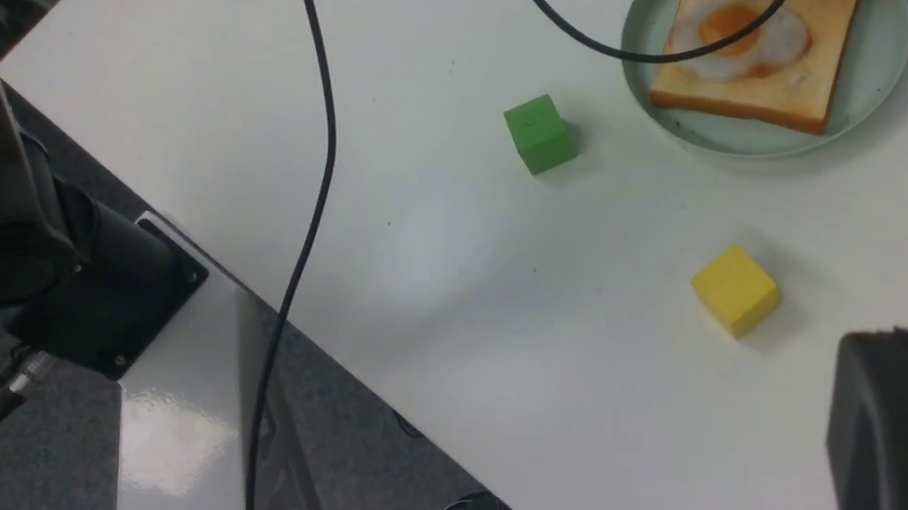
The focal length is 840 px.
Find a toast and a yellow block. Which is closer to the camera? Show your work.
Toast: at (784, 99), depth ≈ 53.5 cm
Yellow block: at (735, 285), depth ≈ 47.9 cm
Comparison: 47.9 < 53.5
Closer: yellow block
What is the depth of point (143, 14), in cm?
76.7
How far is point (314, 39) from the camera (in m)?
0.676
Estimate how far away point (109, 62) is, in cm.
75.0
